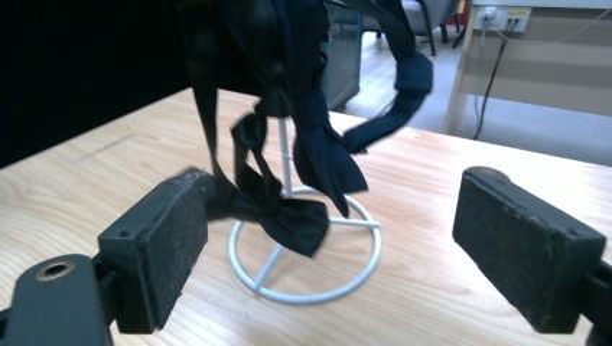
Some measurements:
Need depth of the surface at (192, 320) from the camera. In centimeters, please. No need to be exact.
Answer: 23 centimeters
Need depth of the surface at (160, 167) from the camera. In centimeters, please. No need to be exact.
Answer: 40 centimeters
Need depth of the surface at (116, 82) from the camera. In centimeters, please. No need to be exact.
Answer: 112 centimeters
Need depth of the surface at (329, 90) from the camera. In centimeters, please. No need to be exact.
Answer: 179 centimeters
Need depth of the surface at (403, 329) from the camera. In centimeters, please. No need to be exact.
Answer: 22 centimeters
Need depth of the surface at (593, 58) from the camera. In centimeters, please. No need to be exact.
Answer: 109 centimeters
